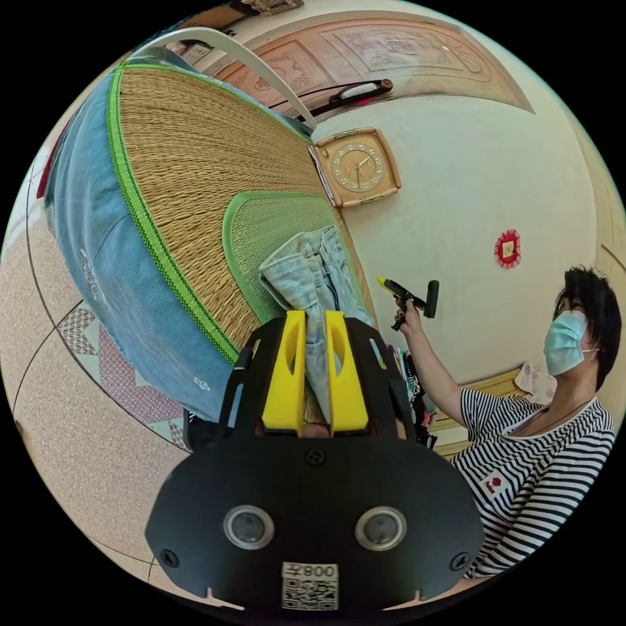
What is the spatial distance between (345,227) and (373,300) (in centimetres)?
56.3

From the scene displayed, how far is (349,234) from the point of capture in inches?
41.51

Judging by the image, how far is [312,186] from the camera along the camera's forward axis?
0.594 meters

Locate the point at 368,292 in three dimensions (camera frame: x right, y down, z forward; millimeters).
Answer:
(363, -186, 1244)

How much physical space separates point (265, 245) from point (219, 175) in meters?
0.124

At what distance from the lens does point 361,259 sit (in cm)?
113.9

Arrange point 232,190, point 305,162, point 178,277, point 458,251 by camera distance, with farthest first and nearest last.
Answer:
point 458,251, point 305,162, point 232,190, point 178,277

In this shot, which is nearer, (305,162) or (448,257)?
(305,162)

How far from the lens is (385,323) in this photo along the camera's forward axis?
1.399m

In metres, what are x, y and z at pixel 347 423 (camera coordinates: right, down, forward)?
(0.012, 0.039, 0.062)

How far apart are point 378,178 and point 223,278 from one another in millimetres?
1021

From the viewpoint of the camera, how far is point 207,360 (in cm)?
16.3

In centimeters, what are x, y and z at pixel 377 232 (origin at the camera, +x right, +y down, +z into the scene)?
(36.5, -52.3, 100.3)

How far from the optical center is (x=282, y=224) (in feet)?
1.073

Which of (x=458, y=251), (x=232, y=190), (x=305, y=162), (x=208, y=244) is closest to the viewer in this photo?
(x=208, y=244)

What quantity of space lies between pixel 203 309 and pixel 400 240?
1.145 metres

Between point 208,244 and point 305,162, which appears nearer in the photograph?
point 208,244

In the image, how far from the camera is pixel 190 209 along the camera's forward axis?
13.9 centimetres

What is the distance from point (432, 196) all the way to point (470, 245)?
0.388 m

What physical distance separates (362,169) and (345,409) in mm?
1101

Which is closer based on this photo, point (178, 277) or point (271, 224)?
point (178, 277)

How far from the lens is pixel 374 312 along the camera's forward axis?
1.336 m

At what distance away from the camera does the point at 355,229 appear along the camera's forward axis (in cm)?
102.7
